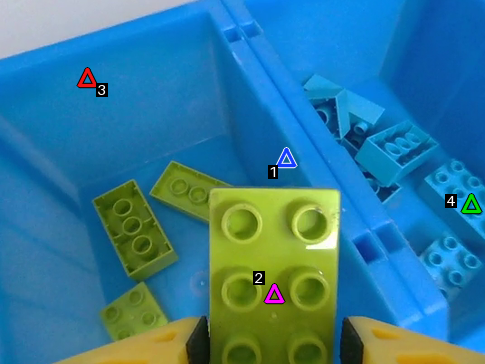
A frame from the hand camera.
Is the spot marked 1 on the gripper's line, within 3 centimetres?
yes

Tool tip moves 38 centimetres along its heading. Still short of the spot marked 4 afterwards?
no

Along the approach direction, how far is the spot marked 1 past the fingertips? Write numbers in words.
nine centimetres

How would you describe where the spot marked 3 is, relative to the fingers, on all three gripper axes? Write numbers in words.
left by ten centimetres / up by five centimetres / forward by fourteen centimetres

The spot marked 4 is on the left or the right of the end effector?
right

